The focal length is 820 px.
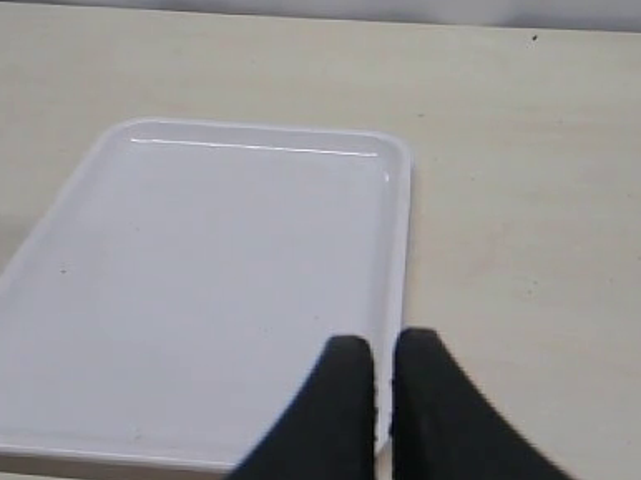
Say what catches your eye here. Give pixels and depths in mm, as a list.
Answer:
- tray (171, 249): 456 mm

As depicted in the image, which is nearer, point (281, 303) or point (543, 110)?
point (281, 303)

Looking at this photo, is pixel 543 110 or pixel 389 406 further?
pixel 543 110

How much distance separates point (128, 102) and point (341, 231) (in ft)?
0.73

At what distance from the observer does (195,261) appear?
1.472ft

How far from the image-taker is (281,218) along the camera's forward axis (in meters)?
0.48

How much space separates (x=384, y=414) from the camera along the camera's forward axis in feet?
0.40

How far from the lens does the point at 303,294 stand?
1.402 feet

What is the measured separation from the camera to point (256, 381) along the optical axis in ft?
1.25

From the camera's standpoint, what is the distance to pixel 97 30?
0.71 m

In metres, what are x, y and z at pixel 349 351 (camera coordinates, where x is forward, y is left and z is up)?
(0.109, -0.004, -0.015)

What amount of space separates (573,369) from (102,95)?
0.40 m

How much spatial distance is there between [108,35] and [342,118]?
24.6 cm

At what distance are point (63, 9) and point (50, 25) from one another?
0.04m

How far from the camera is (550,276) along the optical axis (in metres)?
0.44

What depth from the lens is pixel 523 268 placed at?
17.58 inches

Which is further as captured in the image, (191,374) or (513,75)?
(513,75)

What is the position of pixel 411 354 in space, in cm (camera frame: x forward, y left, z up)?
(10.7, -1.2, -1.5)
